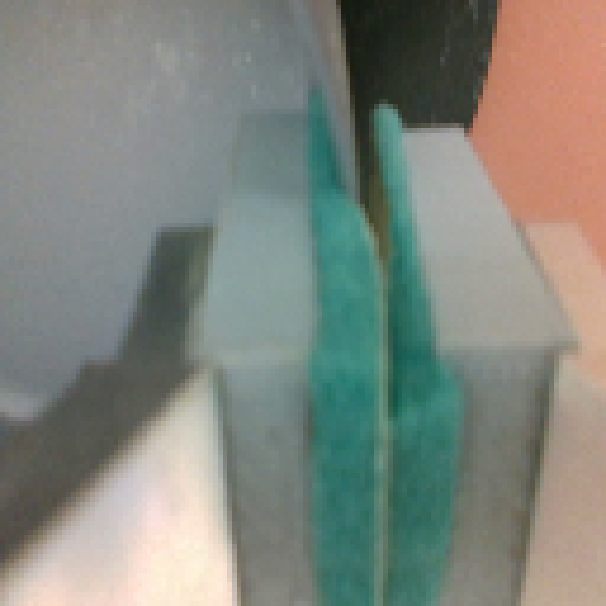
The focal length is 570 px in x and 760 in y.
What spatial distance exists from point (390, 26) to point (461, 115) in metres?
0.021

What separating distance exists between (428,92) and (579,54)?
4.0cm

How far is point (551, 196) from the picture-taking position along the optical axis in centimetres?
14.6

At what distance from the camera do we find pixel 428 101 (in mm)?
123

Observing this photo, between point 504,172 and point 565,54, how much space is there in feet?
0.077

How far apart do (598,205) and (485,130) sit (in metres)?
0.034

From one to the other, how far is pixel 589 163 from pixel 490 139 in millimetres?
26

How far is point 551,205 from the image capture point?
0.481ft

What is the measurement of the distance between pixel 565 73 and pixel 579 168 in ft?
0.061

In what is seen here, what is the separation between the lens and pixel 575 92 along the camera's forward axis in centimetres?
13.6

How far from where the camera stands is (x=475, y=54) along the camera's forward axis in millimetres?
118

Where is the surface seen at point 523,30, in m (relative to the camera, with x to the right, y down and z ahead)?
(0.050, -0.047, 0.131)

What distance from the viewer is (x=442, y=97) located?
0.123m

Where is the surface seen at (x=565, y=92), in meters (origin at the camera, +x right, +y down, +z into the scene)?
(0.062, -0.038, 0.137)

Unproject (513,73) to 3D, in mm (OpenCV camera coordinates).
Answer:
(49, -41, 135)

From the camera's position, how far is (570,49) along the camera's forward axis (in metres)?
0.133

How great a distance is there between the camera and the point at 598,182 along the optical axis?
0.144 metres

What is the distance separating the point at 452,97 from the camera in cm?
12.3
